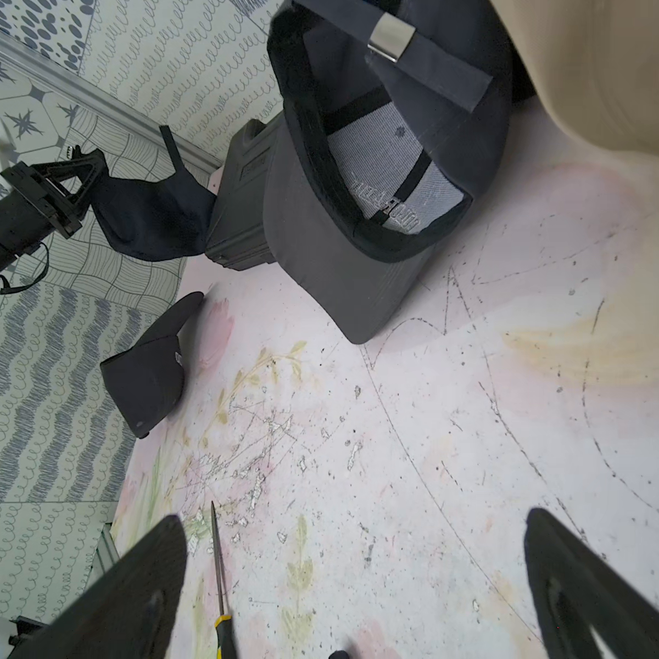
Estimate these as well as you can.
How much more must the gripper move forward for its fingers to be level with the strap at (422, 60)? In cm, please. ~16.3 cm
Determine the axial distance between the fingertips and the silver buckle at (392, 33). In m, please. ~0.174 m
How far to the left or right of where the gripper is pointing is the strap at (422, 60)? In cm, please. right by 3.5 cm
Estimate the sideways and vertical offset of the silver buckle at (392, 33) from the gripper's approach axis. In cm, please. right by 2.1 cm / up by 12.8 cm
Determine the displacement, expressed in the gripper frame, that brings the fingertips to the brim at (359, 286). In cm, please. right by 0.7 cm / down by 2.8 cm / forward by 23.3 cm
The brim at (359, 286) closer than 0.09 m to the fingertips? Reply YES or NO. NO
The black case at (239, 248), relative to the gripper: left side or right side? left
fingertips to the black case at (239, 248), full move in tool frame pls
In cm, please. left by 14.1 cm / down by 4.1 cm / forward by 38.6 cm
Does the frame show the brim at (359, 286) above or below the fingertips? above
